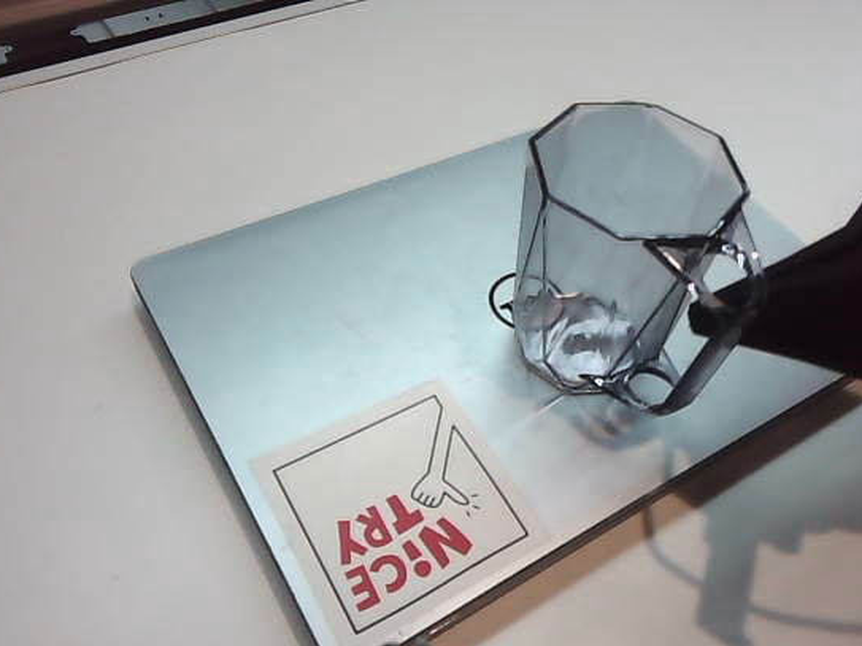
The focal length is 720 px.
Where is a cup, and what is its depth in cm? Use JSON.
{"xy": [637, 191], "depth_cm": 29.9}
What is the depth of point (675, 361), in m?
0.345
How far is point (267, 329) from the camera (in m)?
0.336
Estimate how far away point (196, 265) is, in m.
0.355
